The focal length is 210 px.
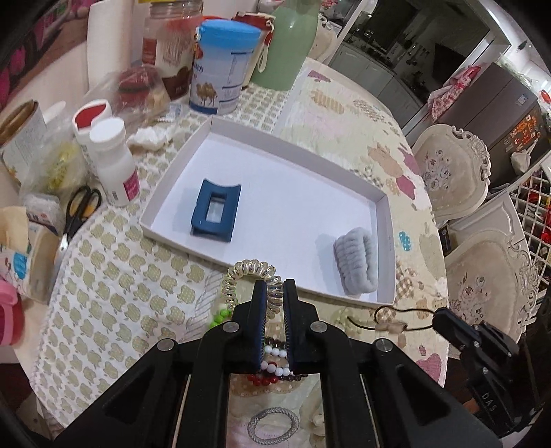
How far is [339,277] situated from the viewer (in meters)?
0.28

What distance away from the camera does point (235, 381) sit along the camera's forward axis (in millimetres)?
184

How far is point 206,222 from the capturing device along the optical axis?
0.22 meters

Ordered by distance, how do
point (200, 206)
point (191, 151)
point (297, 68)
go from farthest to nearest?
point (297, 68), point (191, 151), point (200, 206)

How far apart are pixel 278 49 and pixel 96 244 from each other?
19.67 inches

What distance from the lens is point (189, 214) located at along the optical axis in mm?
245

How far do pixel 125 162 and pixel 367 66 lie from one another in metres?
3.43

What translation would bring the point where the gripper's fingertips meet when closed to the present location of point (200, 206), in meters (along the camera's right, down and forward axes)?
(-0.083, -0.062, 0.094)

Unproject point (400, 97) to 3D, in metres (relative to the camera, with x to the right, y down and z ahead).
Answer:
(1.641, -1.765, 2.011)

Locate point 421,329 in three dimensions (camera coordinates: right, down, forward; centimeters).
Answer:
(27.1, 18.1, 29.3)

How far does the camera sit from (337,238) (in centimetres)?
30.3

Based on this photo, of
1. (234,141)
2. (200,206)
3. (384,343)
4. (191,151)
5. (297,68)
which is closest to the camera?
(384,343)

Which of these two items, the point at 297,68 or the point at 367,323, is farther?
the point at 297,68

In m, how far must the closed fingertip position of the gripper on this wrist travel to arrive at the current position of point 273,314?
0.02

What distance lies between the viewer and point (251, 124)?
0.35 meters

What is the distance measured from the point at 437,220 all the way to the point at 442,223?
2.838 feet

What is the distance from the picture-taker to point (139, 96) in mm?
233

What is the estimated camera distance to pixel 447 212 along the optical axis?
653mm

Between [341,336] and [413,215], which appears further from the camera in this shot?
[413,215]

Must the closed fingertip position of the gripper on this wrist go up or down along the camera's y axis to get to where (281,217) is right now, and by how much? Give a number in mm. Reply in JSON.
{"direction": "up", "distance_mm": 54}

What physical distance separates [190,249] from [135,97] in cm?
27.0

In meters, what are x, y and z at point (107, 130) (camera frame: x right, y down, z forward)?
(-0.160, -0.096, 0.137)

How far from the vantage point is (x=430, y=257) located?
382 mm

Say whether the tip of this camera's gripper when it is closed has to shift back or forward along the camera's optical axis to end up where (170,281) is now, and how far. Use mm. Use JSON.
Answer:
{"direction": "forward", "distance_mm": 76}

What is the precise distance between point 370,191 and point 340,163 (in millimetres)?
83

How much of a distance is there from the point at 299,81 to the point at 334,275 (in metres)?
0.57

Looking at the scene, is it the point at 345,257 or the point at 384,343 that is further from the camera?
the point at 345,257
